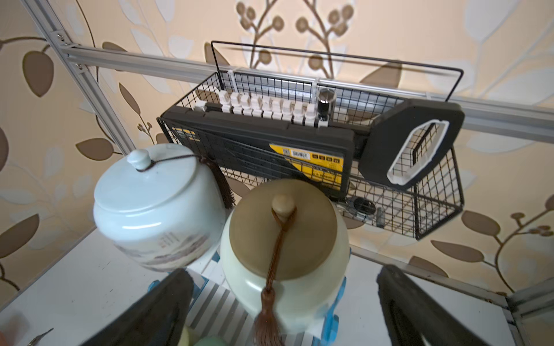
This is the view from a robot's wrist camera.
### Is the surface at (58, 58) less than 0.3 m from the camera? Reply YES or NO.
NO

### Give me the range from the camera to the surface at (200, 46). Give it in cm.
Roughly 36.4 cm.

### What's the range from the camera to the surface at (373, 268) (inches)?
Estimated at 20.4 in.

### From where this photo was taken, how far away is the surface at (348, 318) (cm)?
Close to 44.4 cm.

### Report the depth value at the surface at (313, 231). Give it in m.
Looks like 0.170 m.

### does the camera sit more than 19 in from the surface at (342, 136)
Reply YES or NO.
NO

